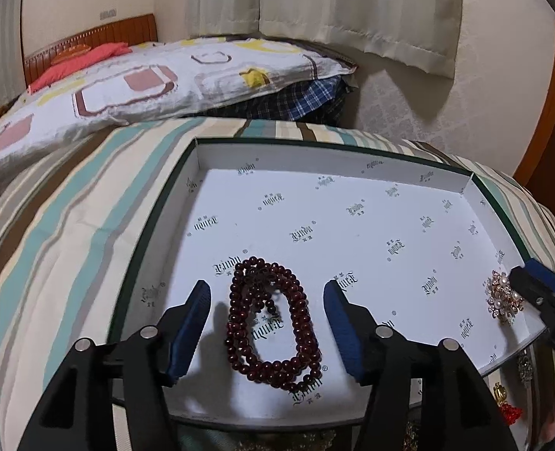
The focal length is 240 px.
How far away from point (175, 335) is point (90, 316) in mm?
96

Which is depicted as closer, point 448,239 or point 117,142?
point 448,239

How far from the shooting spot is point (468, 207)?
22.5 centimetres

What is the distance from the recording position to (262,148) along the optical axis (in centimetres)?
21.1

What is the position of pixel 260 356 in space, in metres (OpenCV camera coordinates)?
(-0.008, 0.069, 0.112)

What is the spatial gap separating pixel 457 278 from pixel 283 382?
16.1cm

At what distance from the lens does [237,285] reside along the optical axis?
5.01 inches

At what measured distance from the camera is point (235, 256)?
15.7 cm

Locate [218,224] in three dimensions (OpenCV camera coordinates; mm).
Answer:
(-44, 0, 175)

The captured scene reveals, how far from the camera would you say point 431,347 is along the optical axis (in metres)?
0.066

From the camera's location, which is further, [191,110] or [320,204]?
[191,110]

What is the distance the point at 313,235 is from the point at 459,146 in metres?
0.809

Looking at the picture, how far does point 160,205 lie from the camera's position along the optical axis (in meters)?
0.144

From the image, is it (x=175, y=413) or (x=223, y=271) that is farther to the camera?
(x=223, y=271)

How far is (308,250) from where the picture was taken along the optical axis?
0.166 m

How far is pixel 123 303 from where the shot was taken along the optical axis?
94 mm

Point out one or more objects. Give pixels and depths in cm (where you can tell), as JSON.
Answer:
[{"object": "dark red bead bracelet", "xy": [272, 321]}, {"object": "shallow white box", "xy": [345, 162], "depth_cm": 22.1}, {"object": "bed", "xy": [132, 80], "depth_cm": 42.2}]

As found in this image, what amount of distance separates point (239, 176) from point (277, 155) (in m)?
0.041
